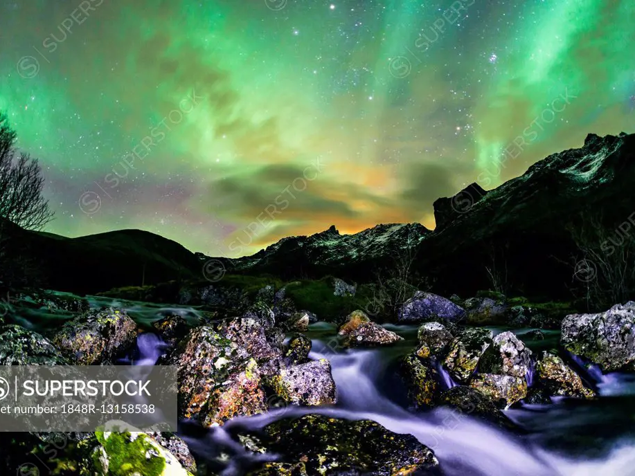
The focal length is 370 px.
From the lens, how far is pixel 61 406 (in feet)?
18.7

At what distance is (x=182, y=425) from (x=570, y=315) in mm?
13039

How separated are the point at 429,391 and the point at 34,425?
9.28 meters

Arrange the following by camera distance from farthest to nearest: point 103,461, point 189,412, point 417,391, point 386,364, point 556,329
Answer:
point 556,329 → point 386,364 → point 417,391 → point 189,412 → point 103,461

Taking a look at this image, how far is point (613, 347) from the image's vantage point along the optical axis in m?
11.4

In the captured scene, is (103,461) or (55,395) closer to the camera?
(103,461)

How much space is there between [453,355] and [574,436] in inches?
143

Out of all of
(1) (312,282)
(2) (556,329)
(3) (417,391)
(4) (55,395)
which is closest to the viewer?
(4) (55,395)

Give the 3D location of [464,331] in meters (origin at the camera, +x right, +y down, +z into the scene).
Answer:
(5.06, 3.25, 12.73)

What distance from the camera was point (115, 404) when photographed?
325 inches

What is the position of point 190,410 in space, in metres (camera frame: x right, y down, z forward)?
(-2.88, 3.93, 8.54)

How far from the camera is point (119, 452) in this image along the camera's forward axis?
460cm

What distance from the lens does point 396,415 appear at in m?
10.6

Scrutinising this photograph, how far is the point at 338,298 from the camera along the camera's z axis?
30.2 meters

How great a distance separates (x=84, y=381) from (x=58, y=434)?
2354mm

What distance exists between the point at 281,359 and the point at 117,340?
17.2ft

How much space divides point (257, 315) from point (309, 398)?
492cm

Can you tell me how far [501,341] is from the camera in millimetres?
10936

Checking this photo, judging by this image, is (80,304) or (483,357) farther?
(80,304)

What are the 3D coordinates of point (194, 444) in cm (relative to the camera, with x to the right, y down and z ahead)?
(-251, 426, 774)

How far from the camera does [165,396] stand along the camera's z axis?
896cm

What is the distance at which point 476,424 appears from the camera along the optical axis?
29.7ft

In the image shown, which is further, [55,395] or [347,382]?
[347,382]
